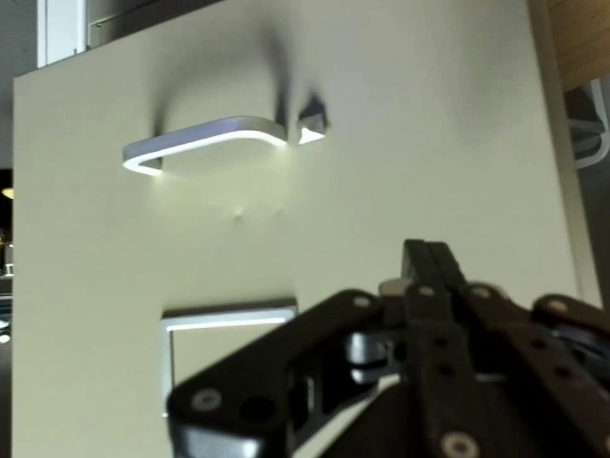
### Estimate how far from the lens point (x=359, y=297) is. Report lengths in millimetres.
around 119 mm

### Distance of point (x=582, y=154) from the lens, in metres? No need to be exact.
around 1.11 m

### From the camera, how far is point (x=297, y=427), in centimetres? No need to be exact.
around 10 cm

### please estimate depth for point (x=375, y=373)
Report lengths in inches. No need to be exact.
around 5 in

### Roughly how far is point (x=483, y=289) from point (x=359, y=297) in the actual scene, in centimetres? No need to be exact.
around 4 cm

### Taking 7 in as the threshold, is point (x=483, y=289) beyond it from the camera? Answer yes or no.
no

